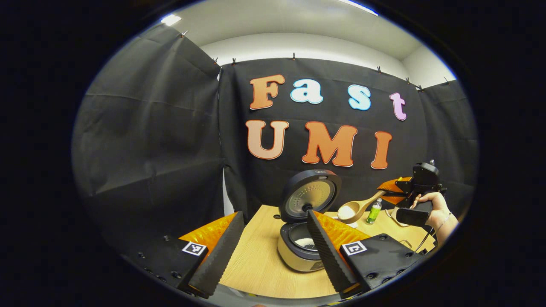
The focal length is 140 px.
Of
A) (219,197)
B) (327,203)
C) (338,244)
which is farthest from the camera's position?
(219,197)

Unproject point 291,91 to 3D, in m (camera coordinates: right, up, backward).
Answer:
(0.120, 0.501, -0.840)

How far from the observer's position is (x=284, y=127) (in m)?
0.887

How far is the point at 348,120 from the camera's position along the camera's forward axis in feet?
2.565

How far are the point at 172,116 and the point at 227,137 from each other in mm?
491

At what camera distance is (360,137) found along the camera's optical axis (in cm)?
77.2

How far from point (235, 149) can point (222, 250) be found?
1.005m

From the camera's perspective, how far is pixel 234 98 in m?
0.971

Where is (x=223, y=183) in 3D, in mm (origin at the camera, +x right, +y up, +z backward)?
(-425, -263, -1068)

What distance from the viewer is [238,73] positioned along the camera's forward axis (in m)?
0.906

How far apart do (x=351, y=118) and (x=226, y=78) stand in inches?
40.62

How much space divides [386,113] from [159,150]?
1.429m

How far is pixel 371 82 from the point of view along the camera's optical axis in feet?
2.269

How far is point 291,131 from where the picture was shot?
87.7cm

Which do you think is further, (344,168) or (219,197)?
(219,197)

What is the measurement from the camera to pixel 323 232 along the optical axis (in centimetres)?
9.6

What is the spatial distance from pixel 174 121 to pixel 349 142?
1.053 metres

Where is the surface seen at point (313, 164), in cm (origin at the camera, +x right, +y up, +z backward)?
(25.9, -6.6, -86.4)

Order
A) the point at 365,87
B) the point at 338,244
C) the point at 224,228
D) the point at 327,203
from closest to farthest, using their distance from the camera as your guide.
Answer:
the point at 338,244 < the point at 224,228 < the point at 327,203 < the point at 365,87

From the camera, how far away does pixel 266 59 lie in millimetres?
832

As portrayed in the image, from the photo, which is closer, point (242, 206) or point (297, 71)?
point (297, 71)

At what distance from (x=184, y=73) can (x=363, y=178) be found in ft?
4.616

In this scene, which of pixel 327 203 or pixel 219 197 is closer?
pixel 327 203
